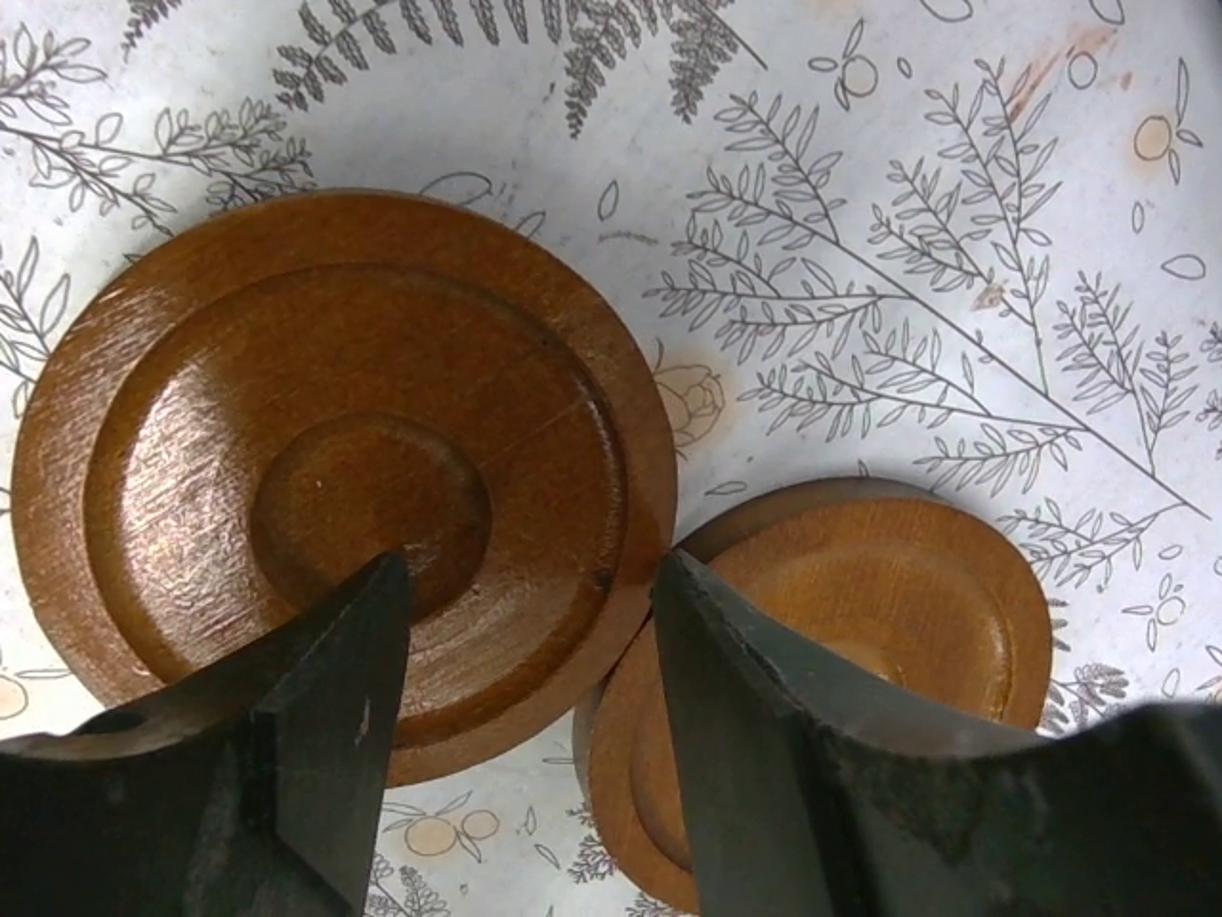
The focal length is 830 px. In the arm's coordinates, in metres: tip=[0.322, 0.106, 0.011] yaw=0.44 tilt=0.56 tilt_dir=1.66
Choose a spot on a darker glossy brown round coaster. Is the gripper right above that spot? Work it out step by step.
Darker glossy brown round coaster: pixel (344, 386)
Going straight down, the gripper lands at: (528, 565)
Gap right in the image ≈ -0.030 m
Gap up in the image ≈ 0.035 m
Image right, in the arm's axes = (cos(yaw), sin(yaw)) = (cos(0.44), sin(0.44)) = (0.905, 0.426)
Image up, in the arm's axes = (-sin(yaw), cos(yaw)) = (-0.426, 0.905)
Move = gap right · image right + gap up · image up = -0.030 · (0.905, 0.426) + 0.035 · (-0.426, 0.905) = (-0.042, 0.019) m
Goal = tip + move = (0.322, 0.106) + (-0.042, 0.019) = (0.280, 0.125) m
Distance to move = √((-0.042)² + 0.019²) = 0.046 m
Lined up (within 0.02 m)? 0.046 ≥ 0.02, so no
